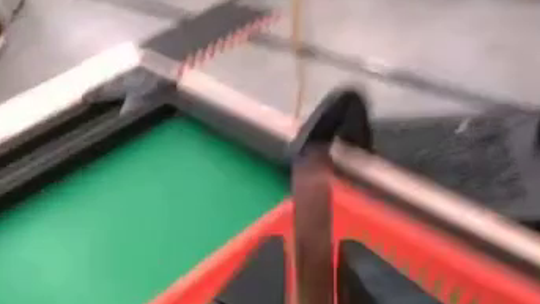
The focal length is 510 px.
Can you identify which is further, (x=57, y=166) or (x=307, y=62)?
(x=307, y=62)

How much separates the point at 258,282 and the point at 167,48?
2.50 metres

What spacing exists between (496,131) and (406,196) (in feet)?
1.75

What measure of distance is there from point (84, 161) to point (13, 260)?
89 mm

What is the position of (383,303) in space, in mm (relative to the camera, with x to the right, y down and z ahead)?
(16, 22, 73)

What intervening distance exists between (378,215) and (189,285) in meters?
0.08

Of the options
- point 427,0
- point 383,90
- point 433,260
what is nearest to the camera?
point 433,260

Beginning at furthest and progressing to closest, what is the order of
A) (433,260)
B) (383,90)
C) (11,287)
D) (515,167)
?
(383,90), (515,167), (11,287), (433,260)

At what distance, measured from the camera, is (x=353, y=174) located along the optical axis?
28.7cm

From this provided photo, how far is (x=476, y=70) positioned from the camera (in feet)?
6.38

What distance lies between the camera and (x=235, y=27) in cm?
249.5

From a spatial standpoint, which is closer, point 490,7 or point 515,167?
point 515,167

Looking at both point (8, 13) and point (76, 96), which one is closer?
point (76, 96)

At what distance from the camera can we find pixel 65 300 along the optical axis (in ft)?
0.89

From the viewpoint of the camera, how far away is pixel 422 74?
197.7 cm

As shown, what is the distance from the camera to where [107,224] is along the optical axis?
0.32 meters

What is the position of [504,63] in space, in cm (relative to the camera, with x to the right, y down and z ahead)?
(88.6, -33.1, 194.9)

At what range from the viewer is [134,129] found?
38.5 cm

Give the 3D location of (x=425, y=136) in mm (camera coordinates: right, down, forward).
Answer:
(229, -22, 755)

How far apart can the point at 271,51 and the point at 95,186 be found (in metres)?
2.05

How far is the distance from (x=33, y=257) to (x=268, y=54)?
207.8 cm

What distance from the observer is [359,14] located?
8.369ft

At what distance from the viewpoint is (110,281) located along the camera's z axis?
27.8cm
